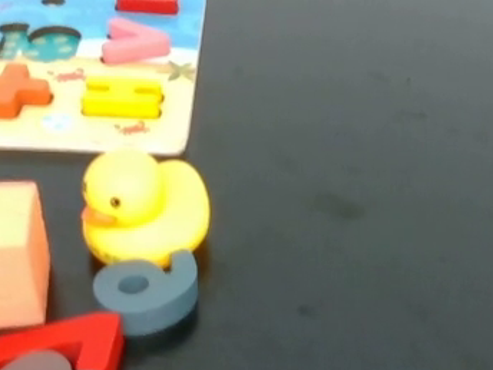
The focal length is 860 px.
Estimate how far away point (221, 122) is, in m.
0.377
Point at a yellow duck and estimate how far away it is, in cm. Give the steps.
Location: (148, 207)
Opposite edges: (86, 204), (209, 213)
Size in the image = sqrt((209 - 86)^2 + (213 - 204)^2) = 123 px
True size: about 4.4 cm
Distance from the camera = focal length * true size / size in the image = 860 * 4.4 / 123 = 30.8 cm
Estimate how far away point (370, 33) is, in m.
0.443
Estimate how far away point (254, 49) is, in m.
0.423
